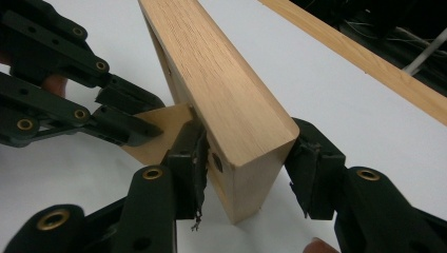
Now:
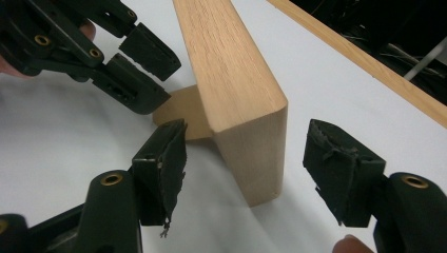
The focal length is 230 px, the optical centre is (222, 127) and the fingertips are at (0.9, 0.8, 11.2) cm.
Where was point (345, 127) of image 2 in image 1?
[321, 125]
